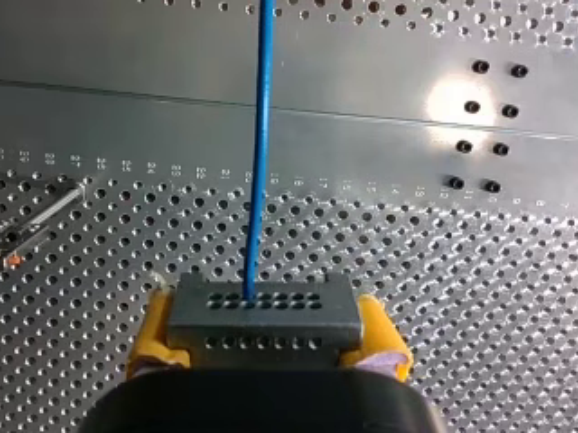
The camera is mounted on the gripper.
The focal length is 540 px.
<question>depth of the spot at x=530, y=103
Give it in mm. Answer in a sentence.</question>
<answer>The estimated depth of the spot at x=530, y=103 from the camera is 439 mm.</answer>
<question>What's the camera depth reading for the spot at x=475, y=233 (mm)? Answer in a sentence.</question>
<answer>Along the camera's viewing axis, the spot at x=475, y=233 is 467 mm out.</answer>
<question>How far off is the spot at x=297, y=230 from whoever took this picture (mm)? Answer in a sentence.</question>
<answer>The estimated depth of the spot at x=297, y=230 from the camera is 455 mm.</answer>
